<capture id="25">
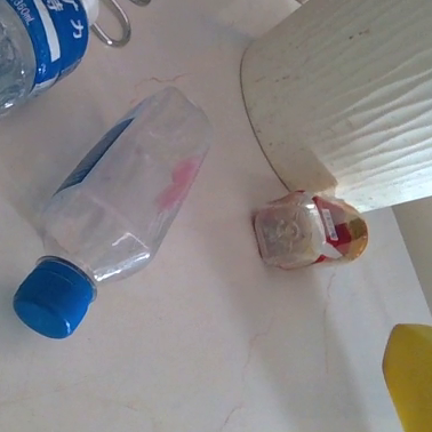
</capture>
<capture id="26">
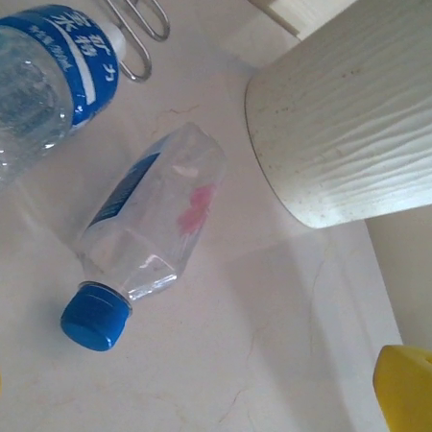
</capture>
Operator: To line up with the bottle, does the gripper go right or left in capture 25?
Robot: Left
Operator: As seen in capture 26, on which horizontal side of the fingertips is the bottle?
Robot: Left
